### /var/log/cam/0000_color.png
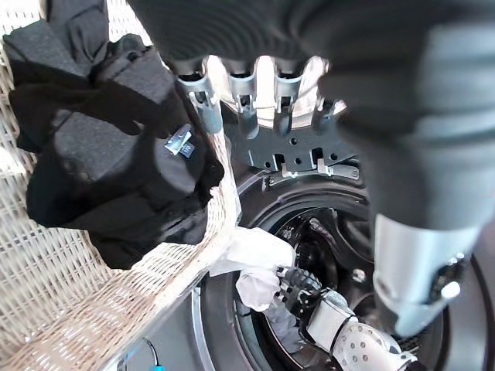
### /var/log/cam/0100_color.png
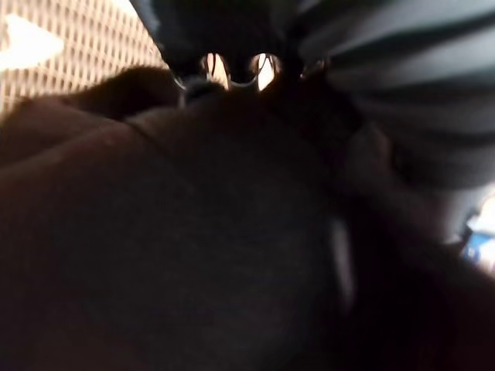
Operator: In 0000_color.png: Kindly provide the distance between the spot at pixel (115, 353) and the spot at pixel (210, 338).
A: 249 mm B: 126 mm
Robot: A
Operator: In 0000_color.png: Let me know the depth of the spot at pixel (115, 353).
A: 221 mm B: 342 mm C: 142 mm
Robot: A
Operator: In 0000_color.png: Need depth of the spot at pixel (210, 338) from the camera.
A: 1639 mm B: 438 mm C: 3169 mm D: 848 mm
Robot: B
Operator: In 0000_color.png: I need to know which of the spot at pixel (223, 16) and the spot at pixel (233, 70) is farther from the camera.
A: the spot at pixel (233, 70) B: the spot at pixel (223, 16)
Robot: A
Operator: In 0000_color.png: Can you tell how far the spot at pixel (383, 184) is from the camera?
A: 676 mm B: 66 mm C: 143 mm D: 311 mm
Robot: B
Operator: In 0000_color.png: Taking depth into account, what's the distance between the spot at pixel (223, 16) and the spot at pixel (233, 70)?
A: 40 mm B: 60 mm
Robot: B
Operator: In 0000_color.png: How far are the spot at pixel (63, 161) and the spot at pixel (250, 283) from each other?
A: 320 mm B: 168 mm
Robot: A
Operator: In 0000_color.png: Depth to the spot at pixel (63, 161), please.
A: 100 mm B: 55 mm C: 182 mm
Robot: C
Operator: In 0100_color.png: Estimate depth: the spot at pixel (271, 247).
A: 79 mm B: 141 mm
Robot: A
